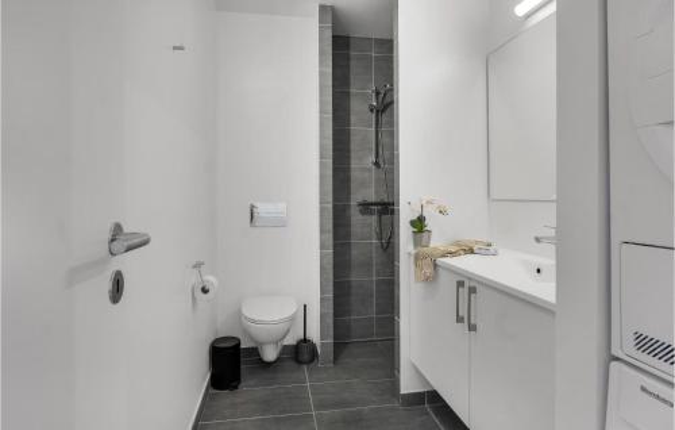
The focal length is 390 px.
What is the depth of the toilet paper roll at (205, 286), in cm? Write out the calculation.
Edge pixels: (205, 275), (205, 301)
Real size ≈ 14.9 cm
Apparent size = 301 - 275 = 26 px
Depth = focal length * real size / apparent size = 390 * 14.9 / 26 = 223.5 cm
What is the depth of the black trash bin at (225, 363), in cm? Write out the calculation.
Edge pixels: (225, 335), (225, 390)
Real size ≈ 35.7 cm
Apparent size = 390 - 335 = 55 px
Depth = focal length * real size / apparent size = 390 * 35.7 / 55 = 253.1 cm
